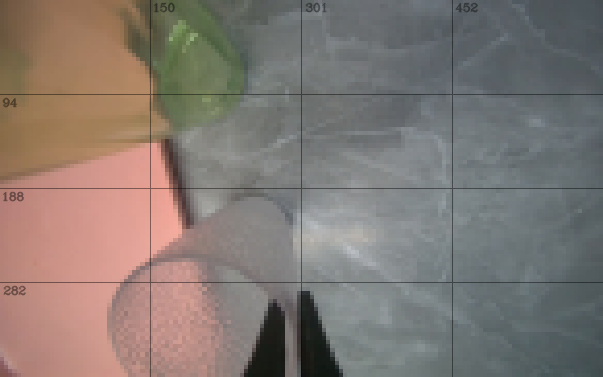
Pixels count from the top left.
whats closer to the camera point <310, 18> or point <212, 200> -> point <310, 18>
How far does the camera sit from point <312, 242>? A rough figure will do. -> 7 inches
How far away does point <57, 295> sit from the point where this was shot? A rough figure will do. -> 8 inches
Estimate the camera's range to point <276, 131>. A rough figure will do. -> 6 inches
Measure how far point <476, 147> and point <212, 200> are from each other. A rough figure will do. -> 8 inches
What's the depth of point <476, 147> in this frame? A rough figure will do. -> 6 inches
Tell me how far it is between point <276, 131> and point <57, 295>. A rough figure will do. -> 11 inches
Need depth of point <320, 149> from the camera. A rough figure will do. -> 6 inches
